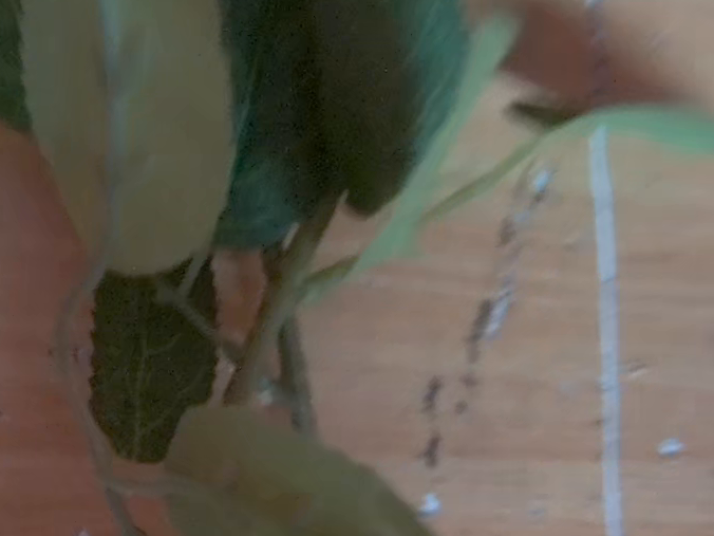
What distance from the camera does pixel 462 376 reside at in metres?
0.144

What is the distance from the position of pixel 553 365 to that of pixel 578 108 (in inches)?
1.83

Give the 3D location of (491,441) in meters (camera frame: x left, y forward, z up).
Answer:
(-0.024, 0.146, -0.032)

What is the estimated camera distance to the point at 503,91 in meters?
0.150

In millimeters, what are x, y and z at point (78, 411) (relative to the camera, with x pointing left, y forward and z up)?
(46, 111, -22)

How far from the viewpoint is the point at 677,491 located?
165 millimetres

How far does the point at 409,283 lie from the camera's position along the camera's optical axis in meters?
0.140

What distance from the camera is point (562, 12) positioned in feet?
0.513

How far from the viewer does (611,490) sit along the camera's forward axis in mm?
158

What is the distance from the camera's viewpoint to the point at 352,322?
5.28 inches

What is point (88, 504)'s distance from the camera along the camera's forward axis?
111 millimetres

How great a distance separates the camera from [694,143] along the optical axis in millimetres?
169

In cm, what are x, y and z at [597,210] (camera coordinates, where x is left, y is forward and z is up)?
(-4.4, 15.8, 0.9)
